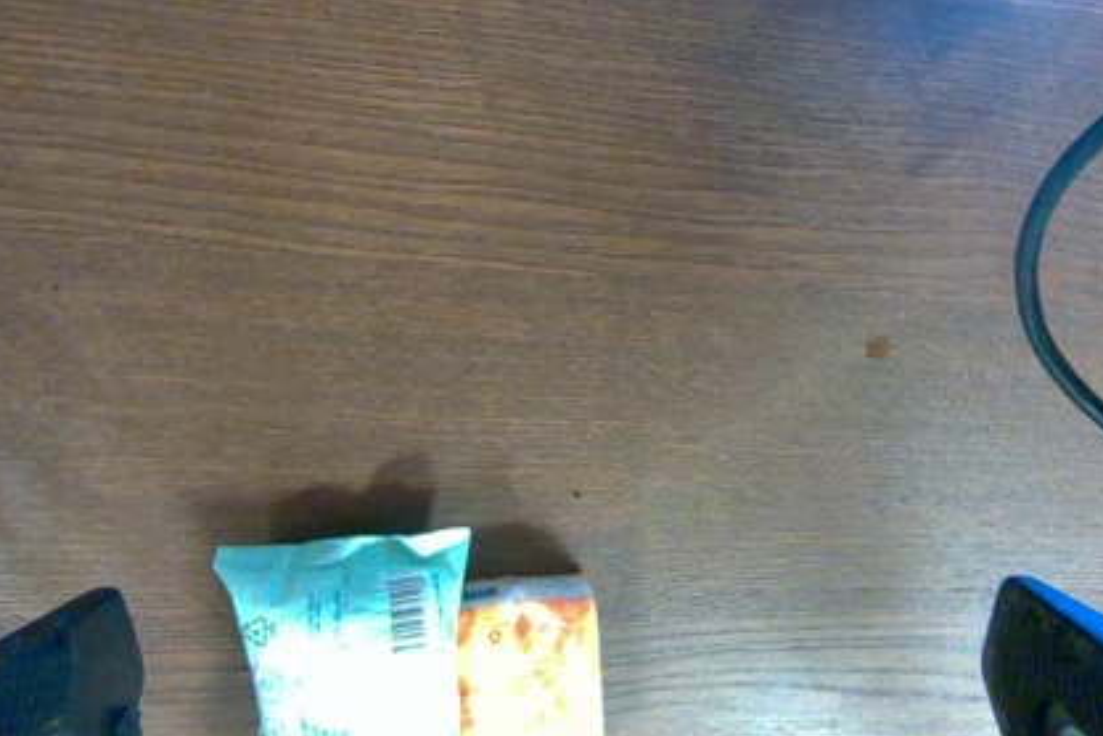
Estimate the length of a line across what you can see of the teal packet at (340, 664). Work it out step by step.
True span ≈ 6.5 cm
Opposite edges: (249, 664), (456, 664)
Apparent span = 456 − 249 = 207 px
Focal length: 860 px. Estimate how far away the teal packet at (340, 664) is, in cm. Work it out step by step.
Distance from the camera = focal length × true span ÷ apparent span = 860 × 6.5 ÷ 207 = 27.0 cm
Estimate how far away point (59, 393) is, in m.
0.280
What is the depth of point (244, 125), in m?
0.276
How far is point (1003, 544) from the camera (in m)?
0.340
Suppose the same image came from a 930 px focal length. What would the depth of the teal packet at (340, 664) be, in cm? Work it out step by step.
Distance from the camera = focal length × true span ÷ apparent span = 930 × 6.5 ÷ 207 = 29.2 cm
